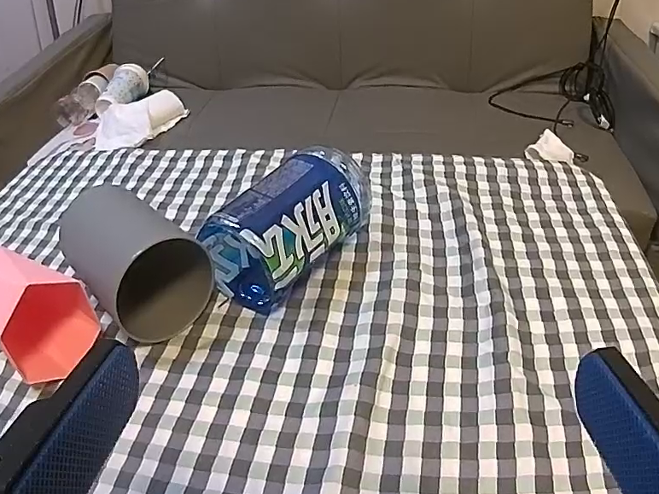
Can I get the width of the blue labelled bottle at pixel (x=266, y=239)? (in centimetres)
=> The blue labelled bottle at pixel (x=266, y=239) has a width of 6.2 centimetres.
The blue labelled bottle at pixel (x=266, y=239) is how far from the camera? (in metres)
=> The blue labelled bottle at pixel (x=266, y=239) has a depth from the camera of 0.296 metres.
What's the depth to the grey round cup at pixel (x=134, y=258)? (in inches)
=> The camera sees the grey round cup at pixel (x=134, y=258) at a depth of 10.5 inches.
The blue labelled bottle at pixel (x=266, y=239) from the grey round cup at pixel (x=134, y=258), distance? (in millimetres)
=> A string stretched from the blue labelled bottle at pixel (x=266, y=239) to the grey round cup at pixel (x=134, y=258) would measure 76 millimetres.
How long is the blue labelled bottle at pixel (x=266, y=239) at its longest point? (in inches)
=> Measured end to end, the blue labelled bottle at pixel (x=266, y=239) is approximately 4.8 inches.
